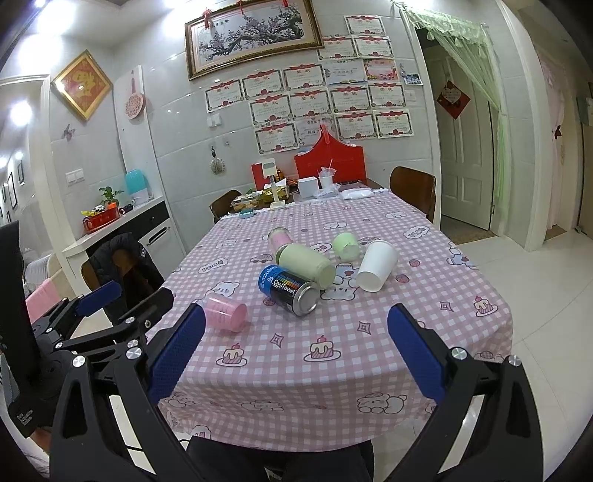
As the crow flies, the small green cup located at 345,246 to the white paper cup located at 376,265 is 11.9cm.
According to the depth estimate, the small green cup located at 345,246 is 50.8cm from the camera.
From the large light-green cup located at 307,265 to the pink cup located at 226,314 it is 17.6cm.
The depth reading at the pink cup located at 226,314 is 36.1cm.
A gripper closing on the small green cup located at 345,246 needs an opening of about 5.9cm.
